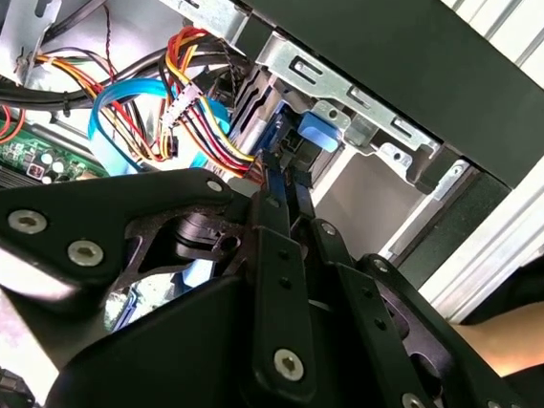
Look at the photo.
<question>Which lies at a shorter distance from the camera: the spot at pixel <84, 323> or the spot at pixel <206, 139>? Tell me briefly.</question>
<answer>Should be the spot at pixel <84, 323>.</answer>
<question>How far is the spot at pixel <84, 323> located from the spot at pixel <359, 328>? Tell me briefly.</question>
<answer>Around 0.055 metres, point to point.</answer>
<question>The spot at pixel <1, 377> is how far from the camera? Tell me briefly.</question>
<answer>0.342 metres.</answer>
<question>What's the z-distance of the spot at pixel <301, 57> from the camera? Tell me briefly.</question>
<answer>Depth: 0.133 metres.</answer>
